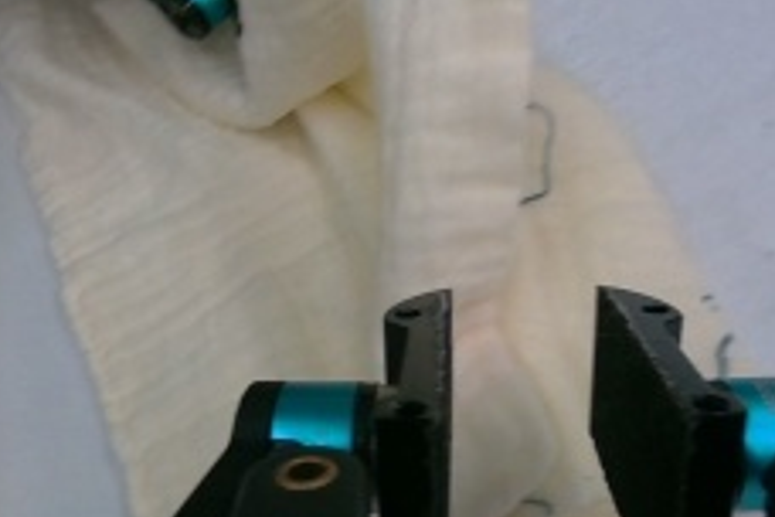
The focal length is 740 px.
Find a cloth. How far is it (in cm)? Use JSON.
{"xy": [290, 168], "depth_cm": 21.5}
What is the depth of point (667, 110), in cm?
20.5
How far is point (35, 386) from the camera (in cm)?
18.8
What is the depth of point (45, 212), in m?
0.222
